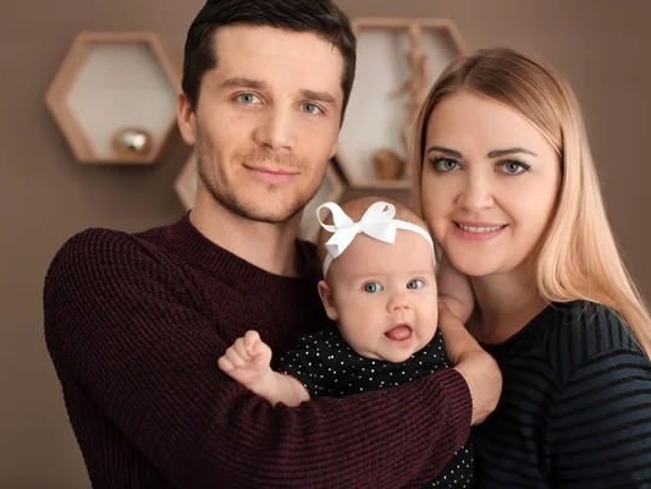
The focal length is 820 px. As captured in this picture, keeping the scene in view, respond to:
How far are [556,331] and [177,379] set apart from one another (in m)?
0.74

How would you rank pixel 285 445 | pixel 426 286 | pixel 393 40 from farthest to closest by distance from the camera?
pixel 393 40, pixel 426 286, pixel 285 445

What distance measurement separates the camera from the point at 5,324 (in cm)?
323

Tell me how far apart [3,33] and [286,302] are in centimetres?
202

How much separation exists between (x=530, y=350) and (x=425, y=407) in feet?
1.11

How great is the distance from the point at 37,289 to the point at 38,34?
0.98 metres

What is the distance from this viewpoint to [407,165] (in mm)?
2993

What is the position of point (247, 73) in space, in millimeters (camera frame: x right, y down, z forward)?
(-168, -367, 1776)

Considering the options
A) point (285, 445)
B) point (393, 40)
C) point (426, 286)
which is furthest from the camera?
point (393, 40)

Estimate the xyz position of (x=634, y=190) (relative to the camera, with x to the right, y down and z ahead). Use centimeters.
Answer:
(114, -20, 305)

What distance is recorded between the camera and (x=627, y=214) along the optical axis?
3059 mm

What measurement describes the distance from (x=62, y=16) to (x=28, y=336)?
4.08ft

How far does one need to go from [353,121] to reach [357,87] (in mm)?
125

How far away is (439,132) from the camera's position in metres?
1.75

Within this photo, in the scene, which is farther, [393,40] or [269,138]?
[393,40]

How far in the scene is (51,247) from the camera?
3209 mm

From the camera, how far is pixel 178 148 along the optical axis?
3.16 meters

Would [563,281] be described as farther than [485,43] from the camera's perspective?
No

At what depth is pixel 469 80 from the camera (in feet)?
5.65

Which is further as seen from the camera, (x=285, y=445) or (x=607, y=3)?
(x=607, y=3)

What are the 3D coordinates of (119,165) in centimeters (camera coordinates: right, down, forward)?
(-80, -30, 318)

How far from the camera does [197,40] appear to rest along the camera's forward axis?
189 centimetres

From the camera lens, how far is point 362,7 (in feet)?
10.1
